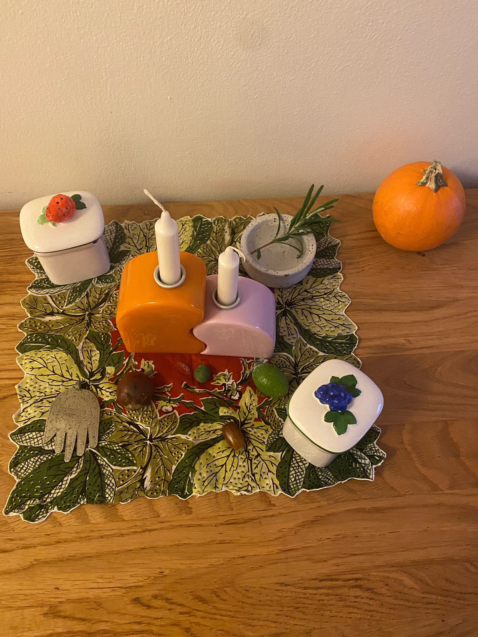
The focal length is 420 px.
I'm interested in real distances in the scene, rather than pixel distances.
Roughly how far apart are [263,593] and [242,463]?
0.16 meters

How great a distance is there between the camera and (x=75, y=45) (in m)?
0.58

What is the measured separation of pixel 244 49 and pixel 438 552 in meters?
0.73

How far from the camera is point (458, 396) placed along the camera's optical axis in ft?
2.12

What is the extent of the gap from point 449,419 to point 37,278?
711mm

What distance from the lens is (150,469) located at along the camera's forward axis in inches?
22.6

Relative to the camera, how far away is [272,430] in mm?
608

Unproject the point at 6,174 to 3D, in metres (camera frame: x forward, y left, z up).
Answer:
(0.76, 0.42, 0.26)

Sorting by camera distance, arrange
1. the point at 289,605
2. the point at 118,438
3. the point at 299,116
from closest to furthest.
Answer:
the point at 289,605 → the point at 118,438 → the point at 299,116

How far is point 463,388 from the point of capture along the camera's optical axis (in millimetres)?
653

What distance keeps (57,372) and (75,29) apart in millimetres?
477

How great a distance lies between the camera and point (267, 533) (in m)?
0.54

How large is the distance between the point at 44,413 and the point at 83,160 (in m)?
0.44

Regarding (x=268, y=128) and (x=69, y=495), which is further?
(x=268, y=128)

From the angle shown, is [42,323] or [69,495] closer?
[69,495]

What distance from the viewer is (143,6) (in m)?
0.55

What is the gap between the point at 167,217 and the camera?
0.51 metres

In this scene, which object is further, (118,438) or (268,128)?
(268,128)

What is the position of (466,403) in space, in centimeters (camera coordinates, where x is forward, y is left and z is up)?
(64, -35, -13)

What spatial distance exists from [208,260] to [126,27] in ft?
1.17

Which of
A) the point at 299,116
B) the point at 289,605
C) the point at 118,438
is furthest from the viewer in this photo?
the point at 299,116

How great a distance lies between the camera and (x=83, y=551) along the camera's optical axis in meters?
0.53

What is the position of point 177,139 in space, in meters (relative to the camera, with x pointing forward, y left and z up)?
(0.72, 0.10, 0.30)
